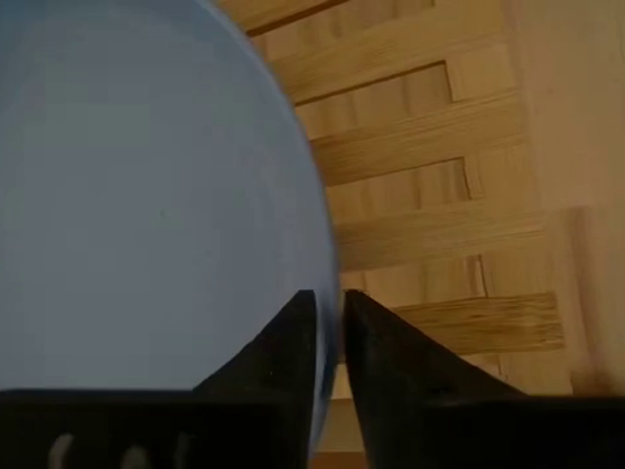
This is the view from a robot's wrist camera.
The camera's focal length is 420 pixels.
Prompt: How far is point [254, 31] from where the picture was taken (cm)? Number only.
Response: 13.0

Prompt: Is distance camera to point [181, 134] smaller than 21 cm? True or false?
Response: true

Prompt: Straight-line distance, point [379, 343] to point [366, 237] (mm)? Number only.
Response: 50

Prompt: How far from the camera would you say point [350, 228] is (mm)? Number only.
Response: 124

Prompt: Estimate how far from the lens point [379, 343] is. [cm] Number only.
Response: 7.7

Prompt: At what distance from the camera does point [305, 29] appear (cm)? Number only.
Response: 12.6

